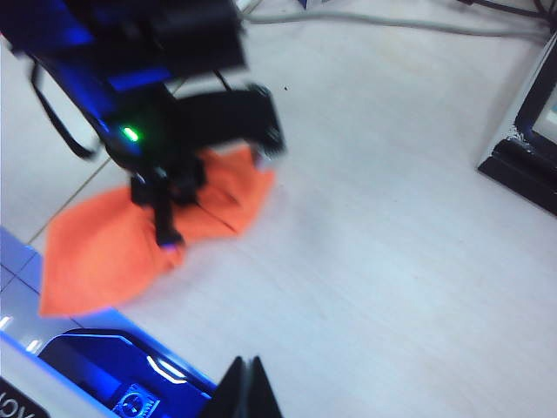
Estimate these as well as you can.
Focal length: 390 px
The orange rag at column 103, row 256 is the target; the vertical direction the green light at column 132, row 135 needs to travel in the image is down.
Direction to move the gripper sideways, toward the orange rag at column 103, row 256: left.
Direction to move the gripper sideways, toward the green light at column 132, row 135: left.
